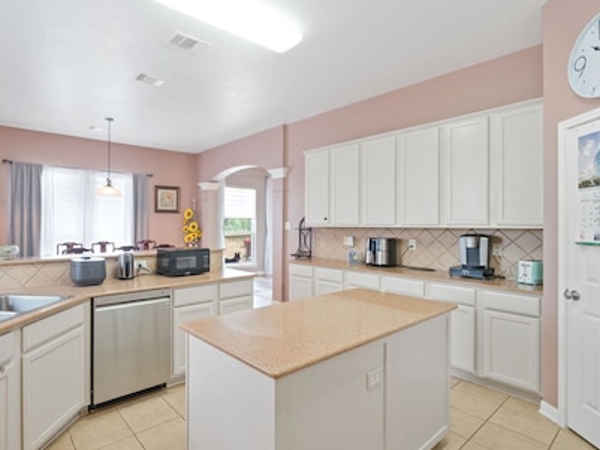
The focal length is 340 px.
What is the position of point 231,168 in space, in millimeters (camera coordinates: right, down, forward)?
(-1288, -1026, 5890)

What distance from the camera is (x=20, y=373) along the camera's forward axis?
61.4 inches

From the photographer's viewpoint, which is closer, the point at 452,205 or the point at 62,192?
the point at 452,205

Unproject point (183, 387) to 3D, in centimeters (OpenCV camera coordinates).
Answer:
(-100, 136, 271)

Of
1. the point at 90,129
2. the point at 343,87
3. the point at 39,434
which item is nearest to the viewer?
the point at 39,434

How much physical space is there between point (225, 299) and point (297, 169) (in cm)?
250

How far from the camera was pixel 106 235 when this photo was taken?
18.2ft

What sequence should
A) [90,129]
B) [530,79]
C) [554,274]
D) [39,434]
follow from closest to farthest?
[39,434]
[554,274]
[530,79]
[90,129]

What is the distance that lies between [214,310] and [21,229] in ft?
13.1

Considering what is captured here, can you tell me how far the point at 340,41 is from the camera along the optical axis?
109 inches

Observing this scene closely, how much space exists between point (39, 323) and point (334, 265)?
300 cm

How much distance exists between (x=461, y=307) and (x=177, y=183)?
5309mm

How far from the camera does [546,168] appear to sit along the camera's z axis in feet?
8.64

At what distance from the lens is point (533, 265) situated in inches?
117

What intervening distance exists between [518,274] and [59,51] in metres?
4.19

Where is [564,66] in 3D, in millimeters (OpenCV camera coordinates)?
(1635, -1017, 2465)

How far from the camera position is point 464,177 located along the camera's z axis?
3.30 meters

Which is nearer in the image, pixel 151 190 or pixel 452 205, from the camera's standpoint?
pixel 452 205

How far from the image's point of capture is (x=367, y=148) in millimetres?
3910

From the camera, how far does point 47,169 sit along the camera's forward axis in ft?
15.9

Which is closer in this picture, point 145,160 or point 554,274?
point 554,274

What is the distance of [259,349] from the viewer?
4.30ft

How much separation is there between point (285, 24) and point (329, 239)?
277cm
